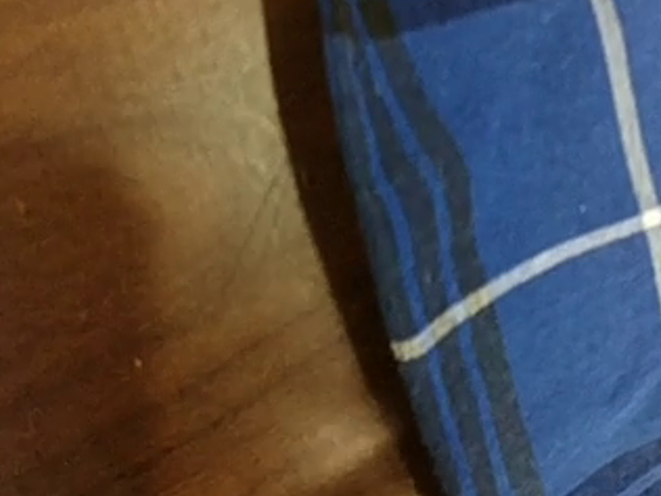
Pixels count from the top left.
Input: Quick one: depth of the spot at x=465, y=404?
Output: ~110 mm
Input: Measure how far the spot at x=40, y=304 and the spot at x=446, y=451 are from each other.
Output: ~68 mm
Input: Where along the depth axis is the spot at x=475, y=252, counting from the camera?
Output: ~107 mm
Input: 80 mm — is the spot at x=212, y=88 closer than that to the camera? Reply YES or NO.
Output: NO
Input: distance camera the spot at x=534, y=312
Output: ~111 mm
Input: Looking at this photo, what's the depth of the spot at x=40, y=304?
Output: ~100 mm
Input: is the camera less than 60 mm away from the spot at x=99, y=373
Reply YES or NO.
Output: NO
Input: What's the camera depth reading for the spot at x=446, y=451?
Output: ~111 mm
